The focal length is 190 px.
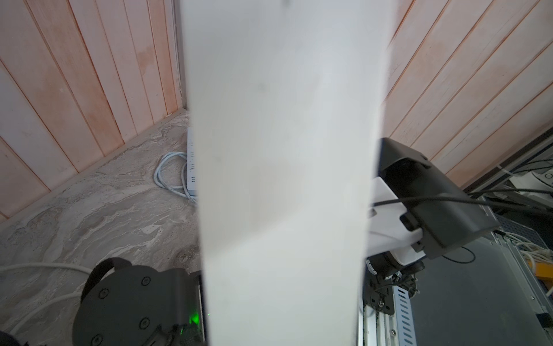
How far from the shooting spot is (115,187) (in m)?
0.464

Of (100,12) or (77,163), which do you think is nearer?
(100,12)

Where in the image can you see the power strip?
(192, 167)

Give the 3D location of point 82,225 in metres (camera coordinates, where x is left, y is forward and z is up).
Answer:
(0.388, 0.397, -0.093)

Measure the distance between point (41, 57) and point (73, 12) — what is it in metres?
0.101

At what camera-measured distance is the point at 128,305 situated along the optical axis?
143mm

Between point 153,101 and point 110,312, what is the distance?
630 millimetres

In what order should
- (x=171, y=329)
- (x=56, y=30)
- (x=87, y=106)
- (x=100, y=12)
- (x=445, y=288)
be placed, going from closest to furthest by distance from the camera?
(x=171, y=329)
(x=56, y=30)
(x=100, y=12)
(x=87, y=106)
(x=445, y=288)

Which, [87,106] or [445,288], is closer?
[87,106]

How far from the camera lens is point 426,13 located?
0.431 meters

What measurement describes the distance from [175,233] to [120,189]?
17.8cm

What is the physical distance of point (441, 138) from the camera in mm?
570

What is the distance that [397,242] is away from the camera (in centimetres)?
16.7

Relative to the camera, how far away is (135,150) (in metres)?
0.547

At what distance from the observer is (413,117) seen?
1.834 feet

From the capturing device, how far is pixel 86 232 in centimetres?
39.1

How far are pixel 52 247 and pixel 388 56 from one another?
830 millimetres

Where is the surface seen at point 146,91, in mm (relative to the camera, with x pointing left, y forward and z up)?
(374, 581, 239)
